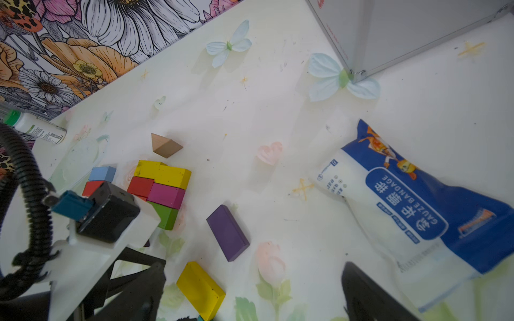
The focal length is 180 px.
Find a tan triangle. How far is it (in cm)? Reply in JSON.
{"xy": [165, 146], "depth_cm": 30.5}
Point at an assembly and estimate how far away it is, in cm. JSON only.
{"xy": [161, 188], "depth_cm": 28.5}
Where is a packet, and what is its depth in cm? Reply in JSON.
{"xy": [417, 211], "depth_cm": 14.0}
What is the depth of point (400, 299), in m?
0.156
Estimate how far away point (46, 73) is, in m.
0.503
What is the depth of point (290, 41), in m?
0.294
